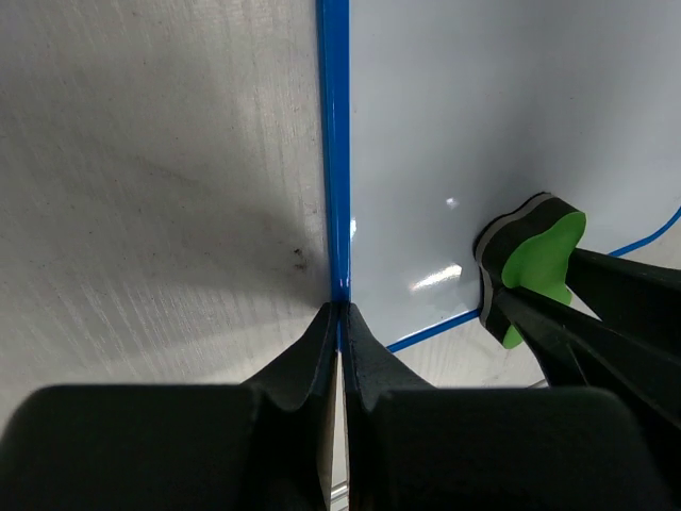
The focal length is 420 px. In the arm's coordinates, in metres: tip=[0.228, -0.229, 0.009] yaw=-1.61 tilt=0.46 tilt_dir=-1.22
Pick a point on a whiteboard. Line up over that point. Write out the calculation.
Whiteboard: at (487, 103)
Spot straight below the gripper: (322, 304)
Gap right in the picture ≈ 0.054 m
Gap up in the picture ≈ 0.066 m
Picture right, in the arm's axes = (cos(yaw), sin(yaw)) = (cos(-1.61), sin(-1.61)) = (-0.039, -0.999)
Picture up, in the arm's axes = (-sin(yaw), cos(yaw)) = (0.999, -0.039)
Move = gap right × picture right + gap up × picture up = 0.054 × (-0.039, -0.999) + 0.066 × (0.999, -0.039) = (0.064, -0.057) m
Target = tip + move = (0.228, -0.229) + (0.064, -0.057) = (0.292, -0.286) m
Length of the move = √(0.064² + (-0.057)²) = 0.086 m
Lined up before moving (within 0.02 m)? 0.086 ≥ 0.02, so no
